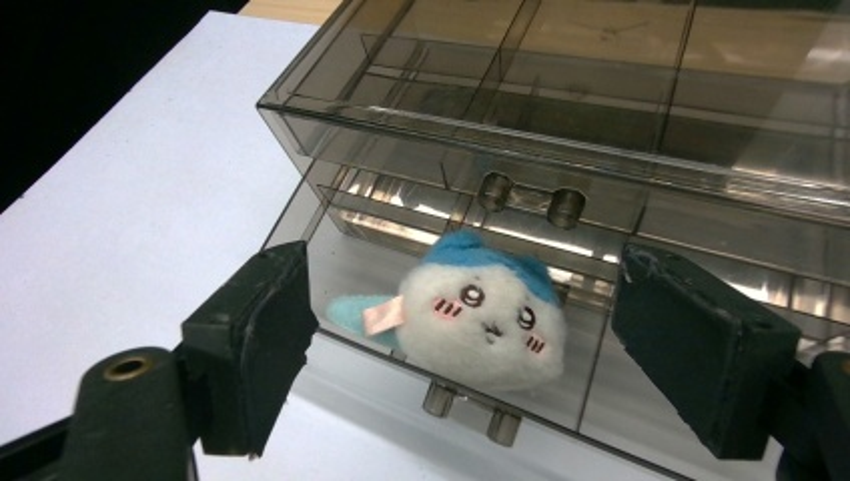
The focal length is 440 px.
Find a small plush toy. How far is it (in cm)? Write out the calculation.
Pixel: (474, 321)
Endpoints: (431, 369), (487, 246)
Apparent size = sqrt((487 - 431)^2 + (369 - 246)^2) = 135 px
Real size: about 4.9 cm
Distance = focal length * real size / apparent size = 440 * 4.9 / 135 = 16.0 cm
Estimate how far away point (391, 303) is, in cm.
15.8
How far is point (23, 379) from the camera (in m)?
0.259
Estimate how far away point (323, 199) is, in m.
0.225
